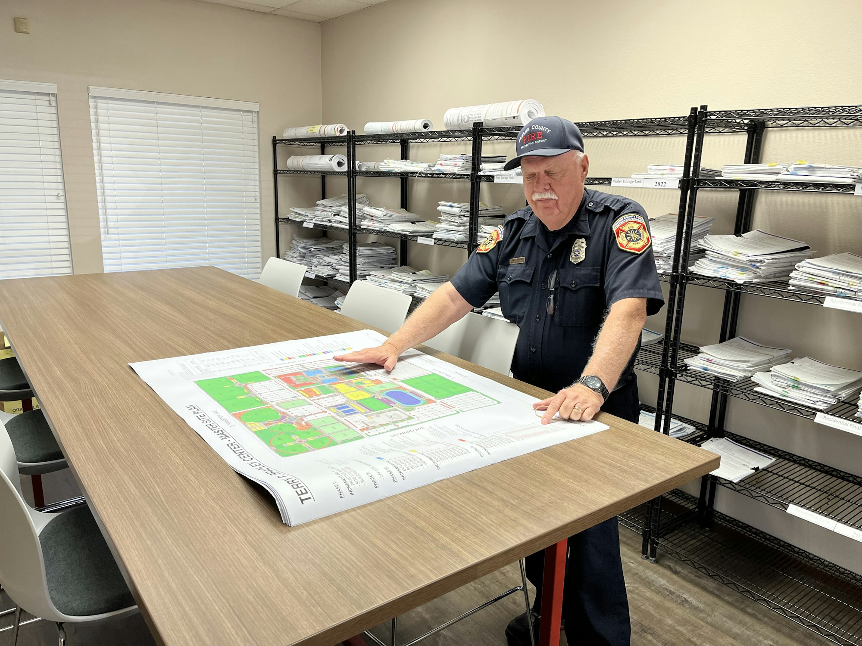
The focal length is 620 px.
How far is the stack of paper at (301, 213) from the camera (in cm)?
490.6
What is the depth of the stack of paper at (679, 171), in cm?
243.0
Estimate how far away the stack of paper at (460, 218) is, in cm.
348.8
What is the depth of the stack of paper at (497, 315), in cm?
323.4
